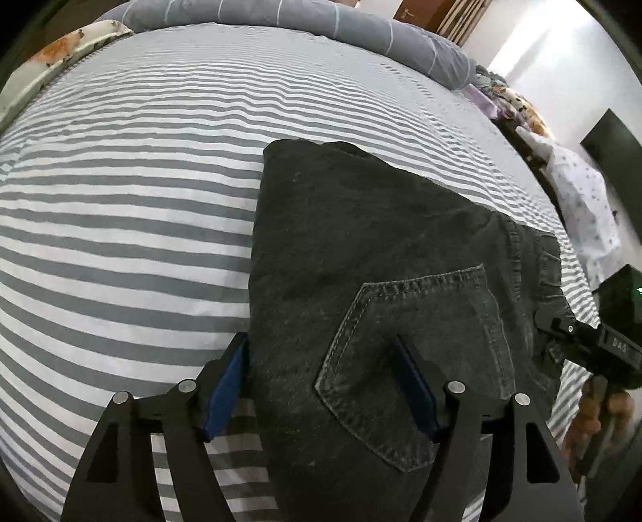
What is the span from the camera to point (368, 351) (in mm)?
106

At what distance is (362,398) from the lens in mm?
96

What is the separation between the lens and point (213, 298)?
0.113 meters

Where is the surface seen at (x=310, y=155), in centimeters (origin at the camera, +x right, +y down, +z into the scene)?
(-0.7, -7.4, 14.6)

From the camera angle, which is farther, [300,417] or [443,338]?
[443,338]

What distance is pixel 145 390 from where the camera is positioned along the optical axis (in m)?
0.080

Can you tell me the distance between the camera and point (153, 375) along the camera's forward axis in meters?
0.085

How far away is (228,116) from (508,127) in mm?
2121

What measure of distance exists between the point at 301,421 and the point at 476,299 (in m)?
0.129

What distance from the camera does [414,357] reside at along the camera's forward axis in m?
0.092

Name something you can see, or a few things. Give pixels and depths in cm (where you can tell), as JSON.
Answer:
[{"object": "bed", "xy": [528, 194]}, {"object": "grey-and-white striped bedsheet", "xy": [120, 200], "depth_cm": 11.3}, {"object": "grey bolster", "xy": [321, 20]}]

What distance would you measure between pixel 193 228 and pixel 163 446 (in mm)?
116

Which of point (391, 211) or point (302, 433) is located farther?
point (391, 211)

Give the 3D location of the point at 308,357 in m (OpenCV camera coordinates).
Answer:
(-0.005, 0.037, 0.099)

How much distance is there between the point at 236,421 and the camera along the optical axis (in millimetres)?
92

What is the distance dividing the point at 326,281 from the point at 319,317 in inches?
0.70

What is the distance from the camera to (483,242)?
163mm

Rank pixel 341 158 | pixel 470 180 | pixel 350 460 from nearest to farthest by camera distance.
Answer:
1. pixel 350 460
2. pixel 341 158
3. pixel 470 180
